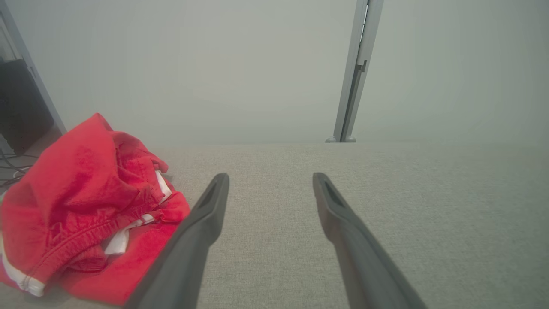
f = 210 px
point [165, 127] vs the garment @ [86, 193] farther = point [165, 127]
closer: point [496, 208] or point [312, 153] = point [496, 208]
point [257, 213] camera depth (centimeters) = 28
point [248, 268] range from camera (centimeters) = 22
